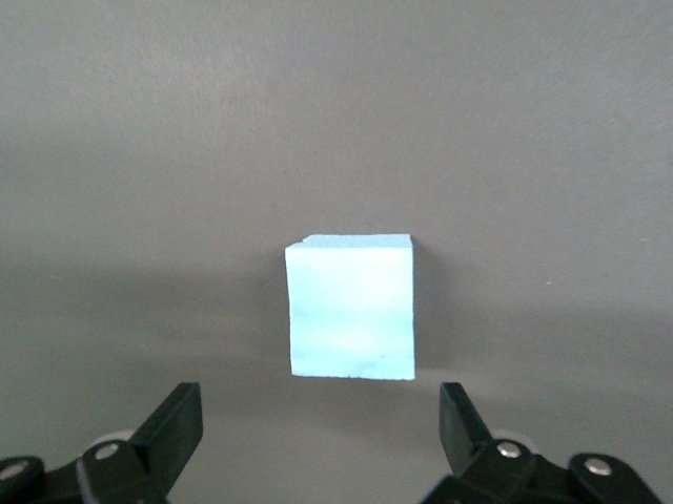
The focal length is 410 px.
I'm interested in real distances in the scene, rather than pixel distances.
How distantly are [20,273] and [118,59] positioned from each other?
0.154 meters

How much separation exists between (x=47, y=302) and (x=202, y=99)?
0.560 feet

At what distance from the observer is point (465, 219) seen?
0.749 ft

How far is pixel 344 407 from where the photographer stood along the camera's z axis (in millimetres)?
254

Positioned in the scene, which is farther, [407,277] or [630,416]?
[630,416]

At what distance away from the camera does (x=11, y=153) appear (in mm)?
255

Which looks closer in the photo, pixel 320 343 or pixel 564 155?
pixel 320 343

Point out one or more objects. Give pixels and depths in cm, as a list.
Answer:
- blue block [352,307]: 18.6 cm

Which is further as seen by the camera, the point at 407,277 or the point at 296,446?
the point at 296,446

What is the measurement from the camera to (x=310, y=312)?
7.44 inches

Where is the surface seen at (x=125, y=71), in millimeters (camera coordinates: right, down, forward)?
(-126, -107, 238)

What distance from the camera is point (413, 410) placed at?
0.818ft

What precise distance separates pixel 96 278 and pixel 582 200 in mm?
295

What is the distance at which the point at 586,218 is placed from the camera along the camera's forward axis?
22.1cm

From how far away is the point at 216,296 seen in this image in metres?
0.253

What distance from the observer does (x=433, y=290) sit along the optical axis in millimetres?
237

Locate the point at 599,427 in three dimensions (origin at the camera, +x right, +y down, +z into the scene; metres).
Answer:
(0.154, 0.103, 0.237)

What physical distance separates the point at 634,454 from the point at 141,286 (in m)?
0.316
